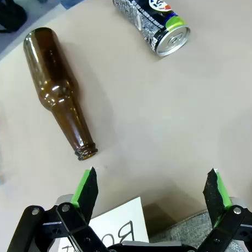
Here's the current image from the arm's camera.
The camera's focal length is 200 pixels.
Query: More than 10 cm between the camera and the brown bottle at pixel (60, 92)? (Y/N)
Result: Y
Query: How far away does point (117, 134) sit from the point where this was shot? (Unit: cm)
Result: 25.1
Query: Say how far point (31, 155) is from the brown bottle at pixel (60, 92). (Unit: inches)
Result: 4.5
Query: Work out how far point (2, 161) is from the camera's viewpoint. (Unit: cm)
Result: 28.9
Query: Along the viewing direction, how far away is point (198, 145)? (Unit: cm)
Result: 22.8
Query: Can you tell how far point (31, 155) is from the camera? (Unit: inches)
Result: 10.9
